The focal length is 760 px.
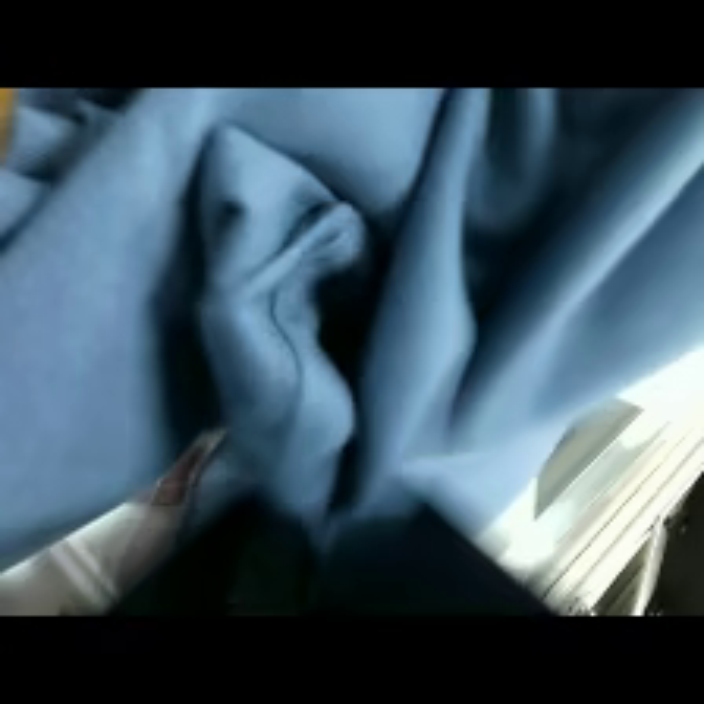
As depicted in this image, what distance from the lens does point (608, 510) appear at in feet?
1.43

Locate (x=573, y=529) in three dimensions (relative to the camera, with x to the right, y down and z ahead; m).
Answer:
(0.134, 0.090, 0.413)

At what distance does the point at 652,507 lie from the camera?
48.2 centimetres

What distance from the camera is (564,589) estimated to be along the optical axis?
1.433 ft

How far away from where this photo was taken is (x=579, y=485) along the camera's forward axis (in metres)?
0.40

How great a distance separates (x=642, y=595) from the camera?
0.55 m

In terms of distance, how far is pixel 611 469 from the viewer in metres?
0.42

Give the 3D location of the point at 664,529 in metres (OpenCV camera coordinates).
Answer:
(0.232, 0.114, 0.521)

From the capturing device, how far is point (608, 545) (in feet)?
1.51

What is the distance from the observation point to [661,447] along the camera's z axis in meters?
0.46

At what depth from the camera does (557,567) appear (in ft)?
1.37
